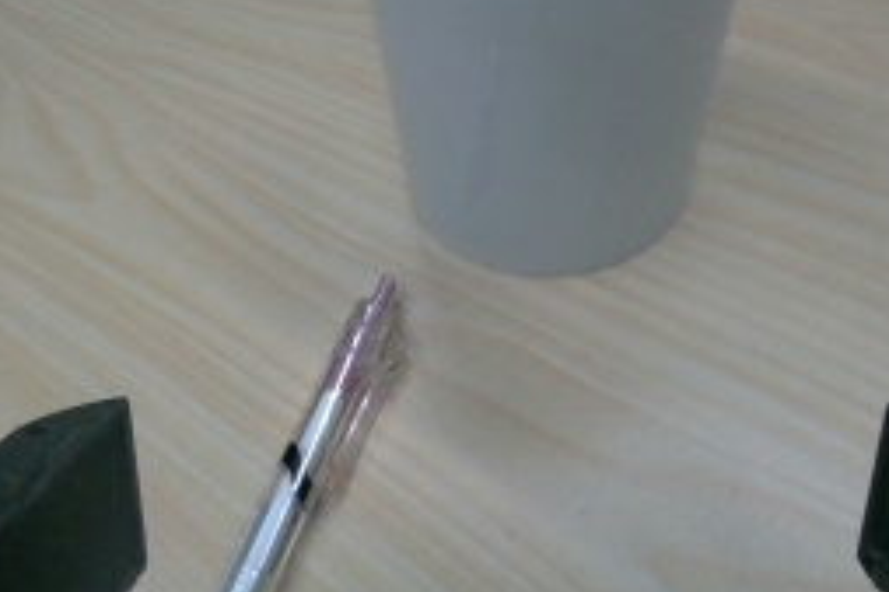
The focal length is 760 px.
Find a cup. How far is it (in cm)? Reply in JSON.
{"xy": [554, 96], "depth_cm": 15.6}
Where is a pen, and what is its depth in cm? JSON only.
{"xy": [292, 495], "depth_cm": 17.0}
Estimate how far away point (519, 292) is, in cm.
20.1
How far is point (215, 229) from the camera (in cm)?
22.9
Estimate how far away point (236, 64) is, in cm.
27.5
